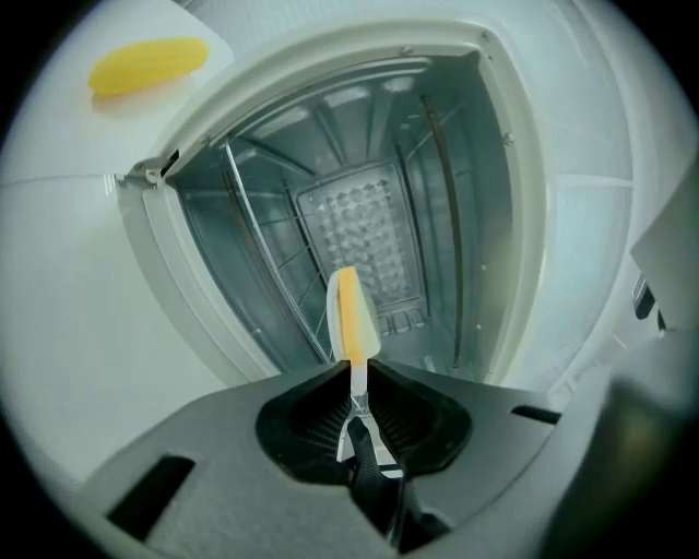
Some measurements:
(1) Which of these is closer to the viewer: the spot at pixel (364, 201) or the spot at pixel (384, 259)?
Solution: The spot at pixel (364, 201) is closer.
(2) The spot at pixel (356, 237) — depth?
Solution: It's 12 in away.
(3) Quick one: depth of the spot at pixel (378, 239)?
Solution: Its depth is about 12 in.
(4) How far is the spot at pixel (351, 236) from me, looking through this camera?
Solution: Maybe 12 in.
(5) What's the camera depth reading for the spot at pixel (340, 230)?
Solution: Roughly 12 in.
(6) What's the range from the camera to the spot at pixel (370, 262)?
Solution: It's 13 in away.
